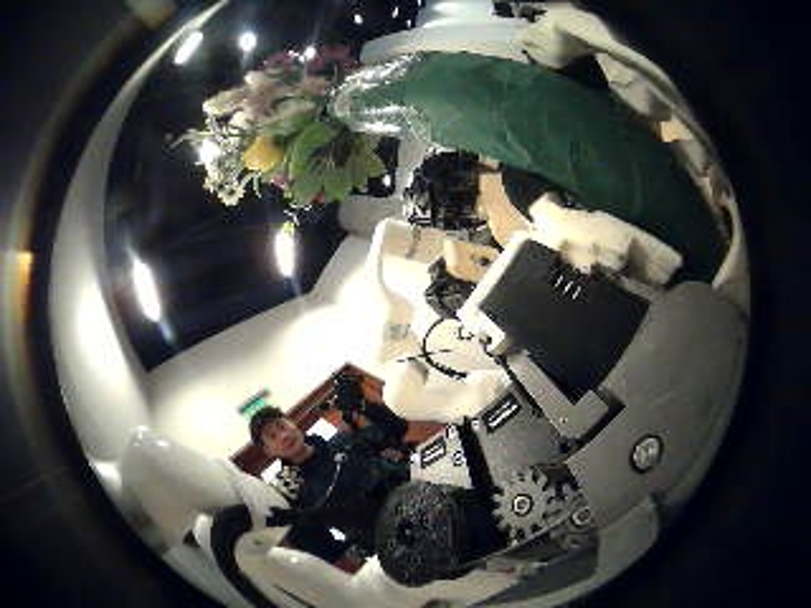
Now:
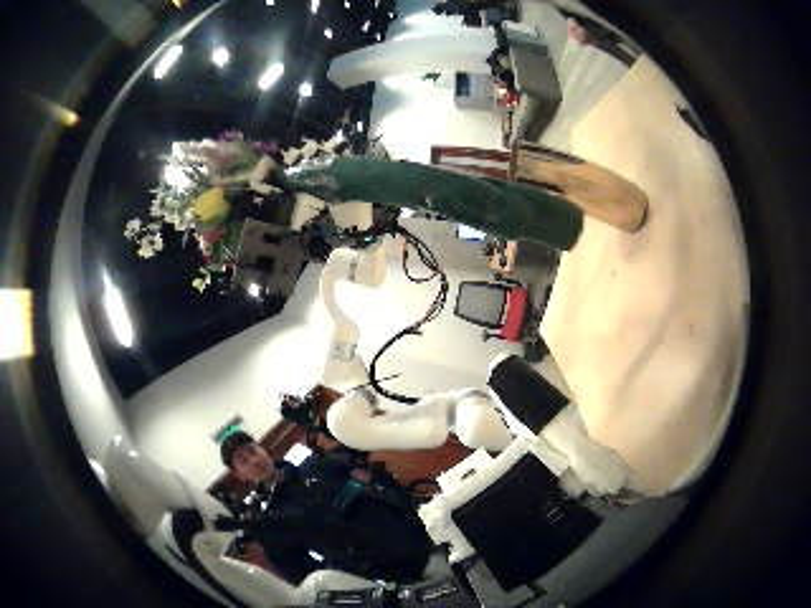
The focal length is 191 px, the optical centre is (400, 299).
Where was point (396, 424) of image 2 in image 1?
[447, 395]
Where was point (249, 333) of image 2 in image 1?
[276, 311]
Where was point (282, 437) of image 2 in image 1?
[307, 413]
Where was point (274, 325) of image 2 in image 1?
[302, 305]
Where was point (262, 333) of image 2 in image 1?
[289, 312]
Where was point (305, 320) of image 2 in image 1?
[334, 301]
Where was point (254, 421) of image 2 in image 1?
[281, 397]
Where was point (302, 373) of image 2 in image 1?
[330, 352]
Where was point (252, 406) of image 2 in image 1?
[279, 382]
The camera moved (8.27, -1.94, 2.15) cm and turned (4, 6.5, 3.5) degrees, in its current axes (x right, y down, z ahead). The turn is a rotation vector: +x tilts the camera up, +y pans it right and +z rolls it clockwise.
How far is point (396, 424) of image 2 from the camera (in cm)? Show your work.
Same point in image 1: (447, 395)
Lens distortion: too large to triangulate
Estimated depth ~ 38.9 cm
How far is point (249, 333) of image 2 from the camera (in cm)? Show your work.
Same point in image 1: (276, 311)
Lens distortion: too large to triangulate
Estimated depth ~ 190.4 cm
